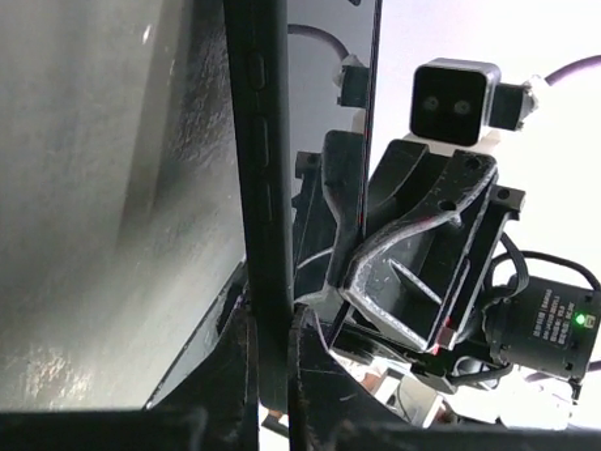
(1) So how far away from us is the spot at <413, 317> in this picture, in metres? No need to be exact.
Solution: approximately 0.24 m
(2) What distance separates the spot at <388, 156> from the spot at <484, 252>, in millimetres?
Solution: approximately 69 mm
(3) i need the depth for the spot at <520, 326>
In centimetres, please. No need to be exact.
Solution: approximately 30 cm
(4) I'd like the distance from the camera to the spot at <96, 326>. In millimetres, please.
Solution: approximately 124 mm
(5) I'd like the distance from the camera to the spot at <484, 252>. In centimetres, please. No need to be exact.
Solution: approximately 26 cm
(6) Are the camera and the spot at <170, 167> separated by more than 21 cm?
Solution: no
